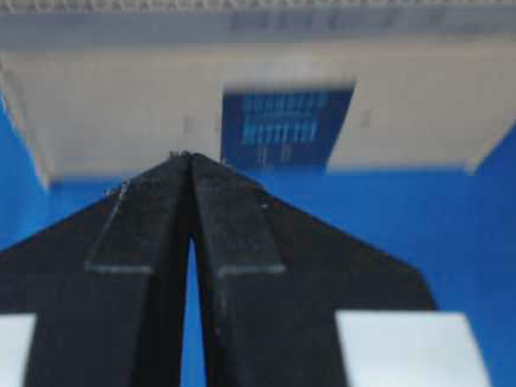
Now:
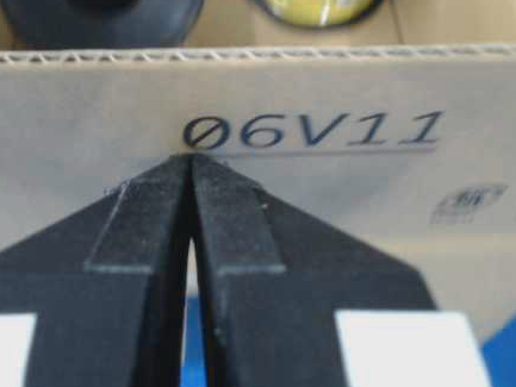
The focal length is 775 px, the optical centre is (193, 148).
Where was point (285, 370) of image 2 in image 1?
on the gripper
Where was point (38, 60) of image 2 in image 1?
moved
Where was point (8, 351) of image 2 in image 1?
on the gripper
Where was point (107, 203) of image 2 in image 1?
on the gripper
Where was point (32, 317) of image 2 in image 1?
on the gripper
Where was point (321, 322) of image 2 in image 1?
on the gripper
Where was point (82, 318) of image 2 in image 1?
on the gripper
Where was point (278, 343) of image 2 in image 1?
on the gripper
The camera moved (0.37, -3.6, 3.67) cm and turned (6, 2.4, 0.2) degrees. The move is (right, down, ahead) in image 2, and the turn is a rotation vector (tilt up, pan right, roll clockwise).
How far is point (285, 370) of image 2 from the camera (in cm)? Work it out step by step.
In image 1: it moves with the camera, so can't triangulate
Estimated depth ≈ 7.7 cm
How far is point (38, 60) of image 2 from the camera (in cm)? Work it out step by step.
In image 1: it moved, so can't triangulate
Estimated depth ≈ 13.1 cm
